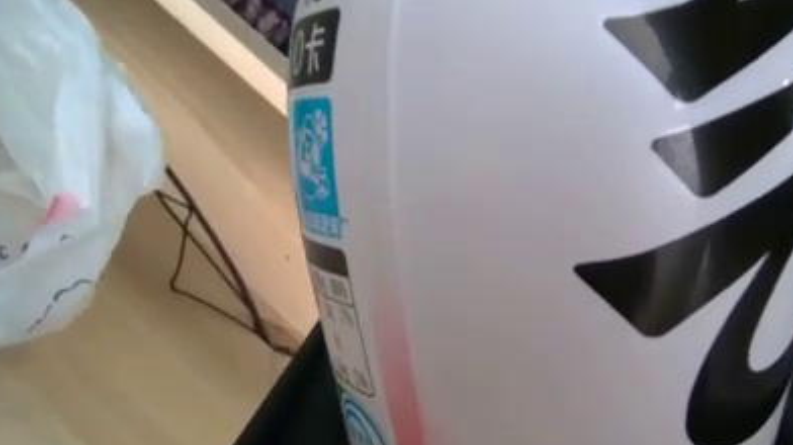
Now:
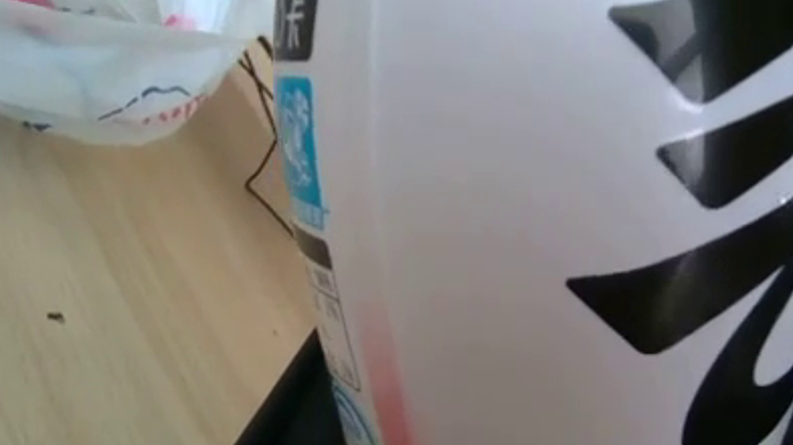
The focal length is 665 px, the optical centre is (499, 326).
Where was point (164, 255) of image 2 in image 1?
[118, 398]
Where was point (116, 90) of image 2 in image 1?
[31, 304]
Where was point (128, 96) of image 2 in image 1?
[42, 305]
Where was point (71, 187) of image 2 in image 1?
[24, 377]
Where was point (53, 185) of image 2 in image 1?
[9, 383]
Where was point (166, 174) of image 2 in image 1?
[98, 318]
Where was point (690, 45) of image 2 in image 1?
moved
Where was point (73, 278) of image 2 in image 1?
out of view
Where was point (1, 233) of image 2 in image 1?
out of view
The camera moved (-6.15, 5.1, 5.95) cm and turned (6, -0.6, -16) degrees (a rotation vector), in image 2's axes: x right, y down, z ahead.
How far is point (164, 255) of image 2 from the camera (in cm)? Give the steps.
Same point in image 1: (118, 398)
Lens distortion: small
With the camera's turn undone = (118, 398) rotated by (-6, 0.6, 16) degrees = (109, 360)
Disparity in y = 360 - 255 = 105 px
Pixels from centre = 360 - 326 = 34 px
Depth = (focal length · move down - pixels from centre · move ahead) / disparity = (665 · 5.1 - 34 · 5.95) / 105 = (3391.5 - 202.3) / 105 = 3189.2 / 105 = 30.4 cm
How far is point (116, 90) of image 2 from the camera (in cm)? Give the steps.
Same point in image 1: (31, 304)
Lens distortion: small
With the camera's turn undone = (31, 304) rotated by (-6, 0.6, 16) degrees = (59, 247)
Disparity in y = 247 - 90 = 157 px
Pixels from centre = 247 - 326 = -79 px
Depth = (focal length · move down - pixels from centre · move ahead) / disparity = (665 · 5.1 - (-79) · 5.95) / 157 = (3391.5 - (-470.05)) / 157 = 3861.55 / 157 = 24.6 cm
